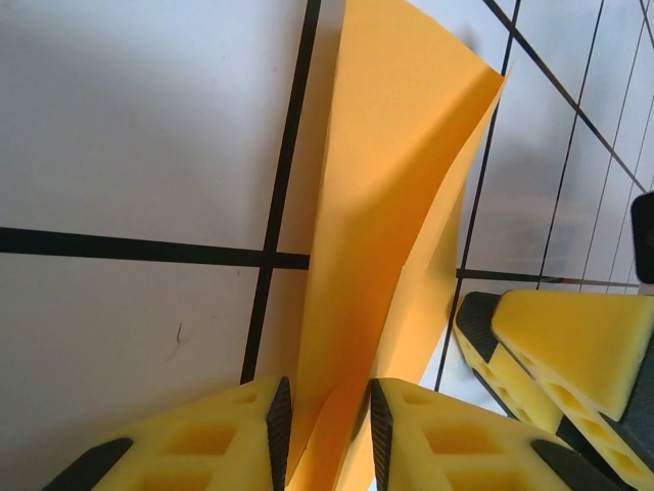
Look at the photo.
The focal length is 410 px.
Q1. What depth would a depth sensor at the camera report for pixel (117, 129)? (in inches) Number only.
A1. 2.7

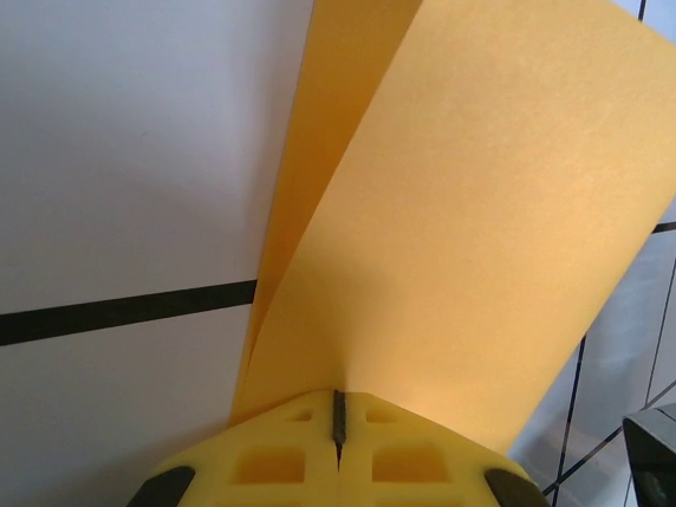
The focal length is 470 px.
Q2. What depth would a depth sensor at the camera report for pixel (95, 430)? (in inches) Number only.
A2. 2.6

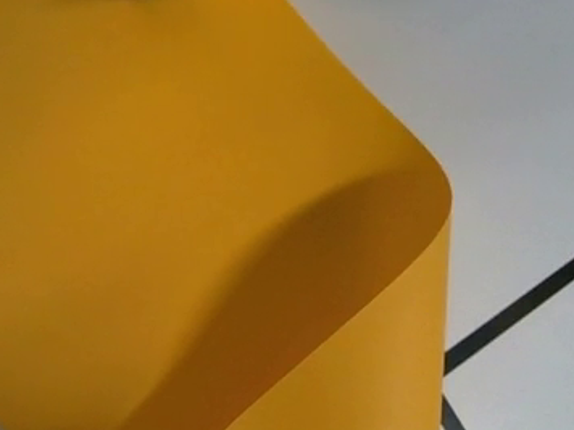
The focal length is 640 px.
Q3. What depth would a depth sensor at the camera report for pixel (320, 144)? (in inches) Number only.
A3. 5.3

